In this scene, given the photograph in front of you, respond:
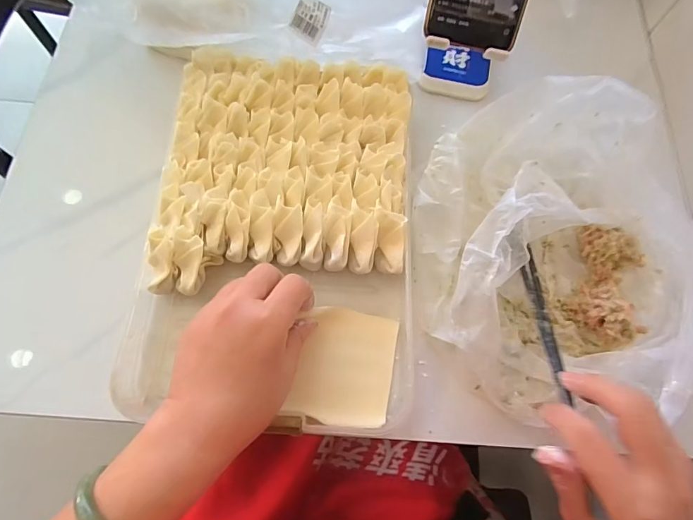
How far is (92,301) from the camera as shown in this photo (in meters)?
0.331

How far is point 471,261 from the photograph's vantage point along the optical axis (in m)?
0.302

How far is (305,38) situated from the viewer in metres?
0.377

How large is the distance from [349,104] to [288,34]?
0.268ft

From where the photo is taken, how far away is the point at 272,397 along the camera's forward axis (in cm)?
26.4

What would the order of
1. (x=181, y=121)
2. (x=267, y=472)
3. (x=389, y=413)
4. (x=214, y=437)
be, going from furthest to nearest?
1. (x=267, y=472)
2. (x=181, y=121)
3. (x=389, y=413)
4. (x=214, y=437)

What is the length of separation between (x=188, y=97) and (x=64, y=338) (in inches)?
8.28

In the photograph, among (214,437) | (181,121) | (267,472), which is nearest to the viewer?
(214,437)

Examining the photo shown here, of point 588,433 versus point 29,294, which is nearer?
point 588,433

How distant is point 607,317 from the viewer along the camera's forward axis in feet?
1.064

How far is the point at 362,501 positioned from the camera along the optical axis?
18.33 inches

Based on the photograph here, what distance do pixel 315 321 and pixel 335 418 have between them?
7.0 cm

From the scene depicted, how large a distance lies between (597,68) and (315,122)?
0.309 m

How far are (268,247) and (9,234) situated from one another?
20.6 centimetres

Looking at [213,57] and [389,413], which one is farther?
[213,57]

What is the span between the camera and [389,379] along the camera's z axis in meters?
0.325

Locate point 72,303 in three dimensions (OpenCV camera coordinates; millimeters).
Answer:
(-207, 32, 328)

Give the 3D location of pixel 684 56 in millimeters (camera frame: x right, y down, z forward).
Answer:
(318, -192, 404)

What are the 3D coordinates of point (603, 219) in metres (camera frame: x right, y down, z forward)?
(0.202, -0.033, 0.342)

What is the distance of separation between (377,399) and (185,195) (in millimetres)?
208

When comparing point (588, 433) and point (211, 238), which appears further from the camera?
point (211, 238)

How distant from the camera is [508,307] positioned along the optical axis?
0.348 metres

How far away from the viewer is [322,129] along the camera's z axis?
0.352 metres
